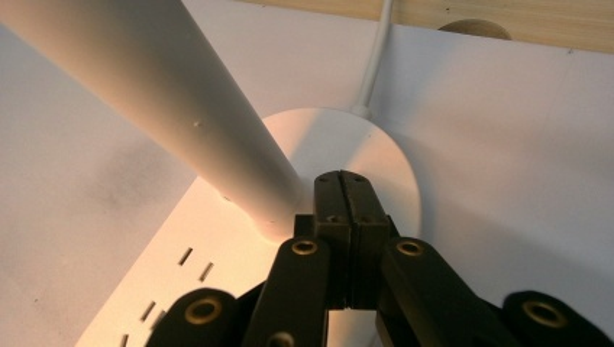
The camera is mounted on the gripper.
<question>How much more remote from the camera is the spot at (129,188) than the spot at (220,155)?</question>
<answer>4.8in</answer>
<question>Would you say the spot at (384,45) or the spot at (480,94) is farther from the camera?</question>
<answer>The spot at (384,45)</answer>
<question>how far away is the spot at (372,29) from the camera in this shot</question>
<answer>7.7in</answer>
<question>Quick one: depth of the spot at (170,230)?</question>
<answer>5.3in</answer>
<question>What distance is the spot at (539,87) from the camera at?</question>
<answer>5.7in</answer>
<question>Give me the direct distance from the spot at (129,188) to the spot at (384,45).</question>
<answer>7.0in</answer>
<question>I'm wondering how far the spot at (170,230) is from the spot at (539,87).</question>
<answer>7.1in</answer>
